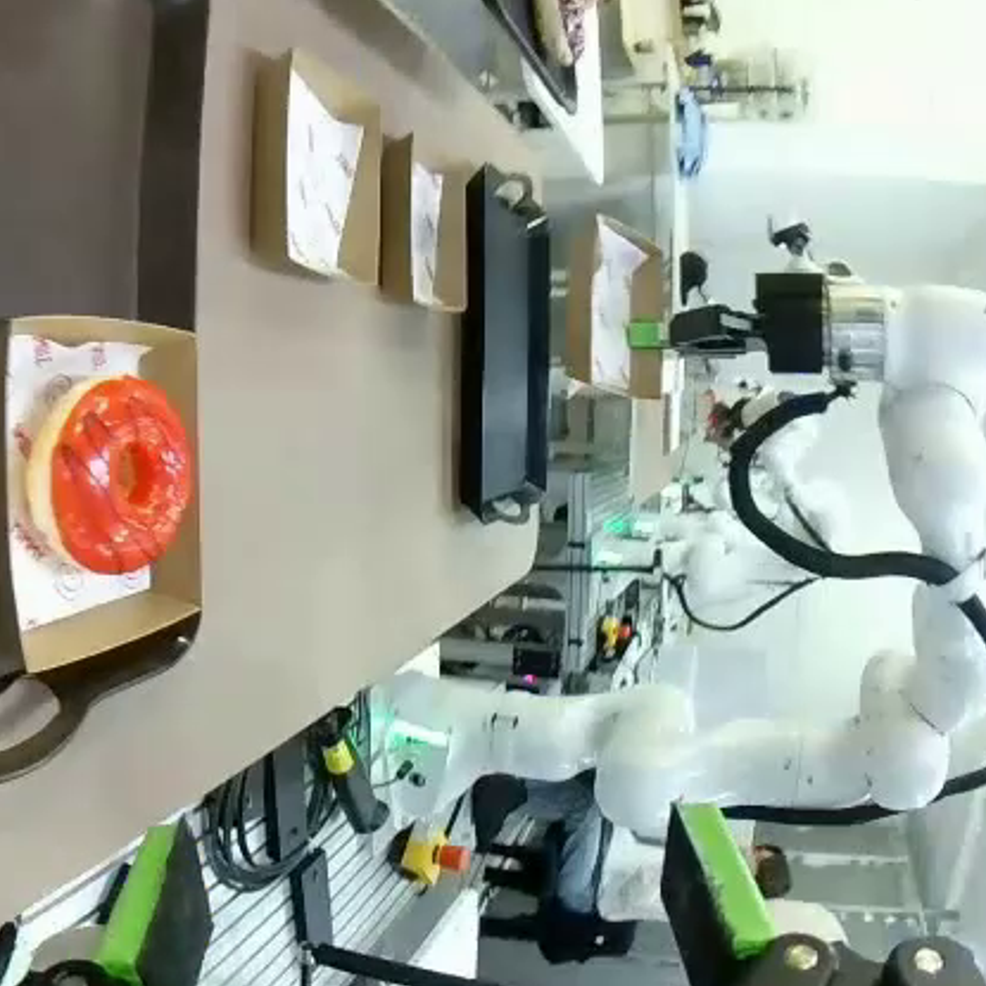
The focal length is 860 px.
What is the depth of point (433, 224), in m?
0.78
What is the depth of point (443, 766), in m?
1.11
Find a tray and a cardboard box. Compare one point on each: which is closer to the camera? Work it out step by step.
Tray: pixel (509, 243), depth ~ 100.1 cm
Cardboard box: pixel (592, 350), depth ~ 65.3 cm
Comparison: 65.3 < 100.1
Closer: cardboard box
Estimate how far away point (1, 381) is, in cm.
30.1
